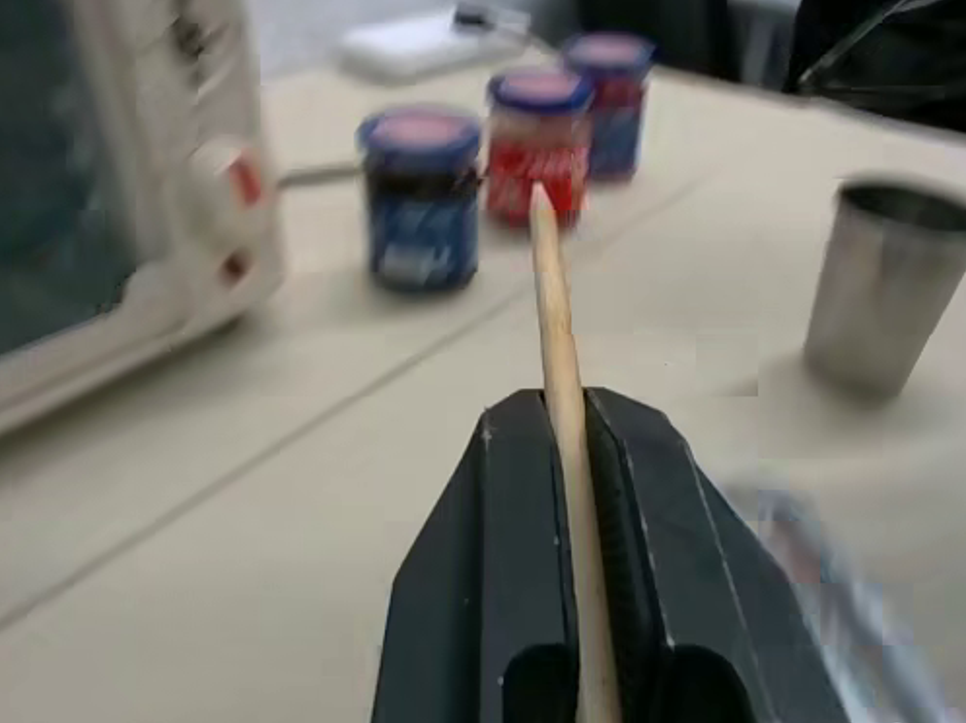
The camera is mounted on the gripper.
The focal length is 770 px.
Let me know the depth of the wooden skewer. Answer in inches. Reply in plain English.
In camera coordinates, the wooden skewer has a depth of 4.3 inches.
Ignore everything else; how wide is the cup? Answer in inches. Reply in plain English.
The true width of the cup is 2.1 inches.
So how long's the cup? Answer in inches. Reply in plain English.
From one end to the other, the cup is roughly 3.8 inches.
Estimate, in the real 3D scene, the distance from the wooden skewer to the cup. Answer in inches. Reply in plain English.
Going straight from the wooden skewer to the cup covers 10.0 inches.
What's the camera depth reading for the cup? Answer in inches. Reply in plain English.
Relative to the camera, the cup sits at a depth of 12.3 inches.
